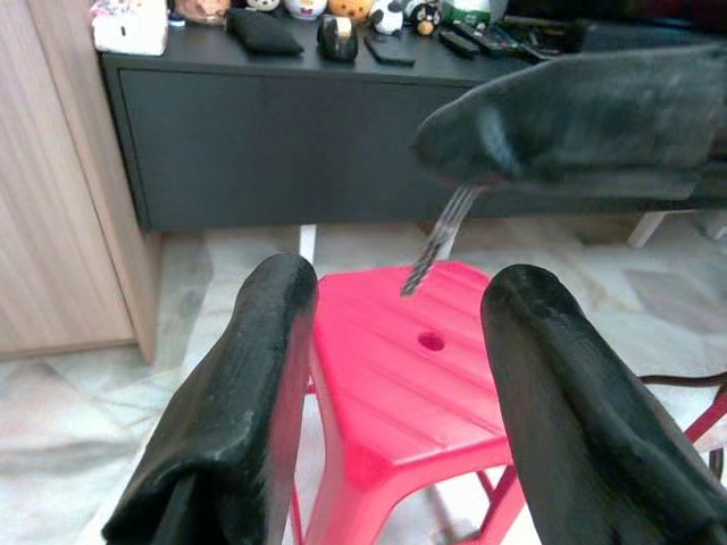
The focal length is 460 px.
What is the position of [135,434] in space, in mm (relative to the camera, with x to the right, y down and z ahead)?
(-441, 303, 860)

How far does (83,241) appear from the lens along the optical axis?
719 mm

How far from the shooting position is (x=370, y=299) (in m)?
0.59

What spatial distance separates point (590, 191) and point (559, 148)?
0.047ft

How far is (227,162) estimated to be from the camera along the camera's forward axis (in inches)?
34.71

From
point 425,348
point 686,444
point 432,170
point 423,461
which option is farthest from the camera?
point 425,348

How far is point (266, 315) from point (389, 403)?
1.406 ft

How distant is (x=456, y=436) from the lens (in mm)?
468

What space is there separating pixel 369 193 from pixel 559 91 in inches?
36.74

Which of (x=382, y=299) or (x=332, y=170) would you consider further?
(x=332, y=170)

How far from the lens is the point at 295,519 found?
68.6cm

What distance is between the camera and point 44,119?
57.8 cm

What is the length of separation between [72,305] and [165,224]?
0.23 metres

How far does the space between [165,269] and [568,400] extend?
4.085 ft

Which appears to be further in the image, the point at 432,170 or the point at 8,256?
the point at 8,256

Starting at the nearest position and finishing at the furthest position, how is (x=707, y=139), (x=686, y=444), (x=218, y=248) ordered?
(x=686, y=444), (x=707, y=139), (x=218, y=248)

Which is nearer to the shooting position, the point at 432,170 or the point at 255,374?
the point at 255,374

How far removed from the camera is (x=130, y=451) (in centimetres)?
83.7

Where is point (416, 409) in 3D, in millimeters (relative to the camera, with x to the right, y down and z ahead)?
(49, 143, 484)

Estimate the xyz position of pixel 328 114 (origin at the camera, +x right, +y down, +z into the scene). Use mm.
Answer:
(-77, -305, 874)

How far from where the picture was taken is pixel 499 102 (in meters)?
0.11

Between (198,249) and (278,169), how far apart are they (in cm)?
45.7

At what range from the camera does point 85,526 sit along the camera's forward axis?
0.74 metres
